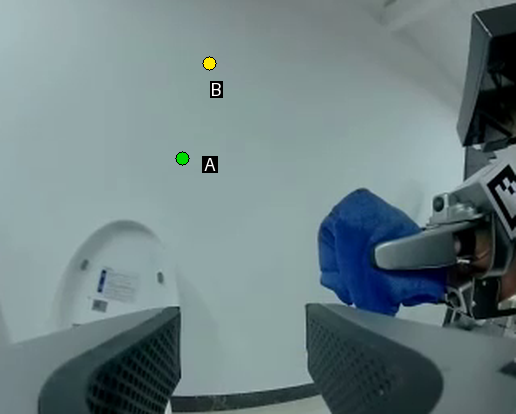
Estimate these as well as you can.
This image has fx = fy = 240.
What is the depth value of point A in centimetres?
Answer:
Roughly 100.4 cm.
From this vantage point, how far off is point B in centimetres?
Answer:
Roughly 105.3 cm.
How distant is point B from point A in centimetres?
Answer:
Roughly 50.3 cm.
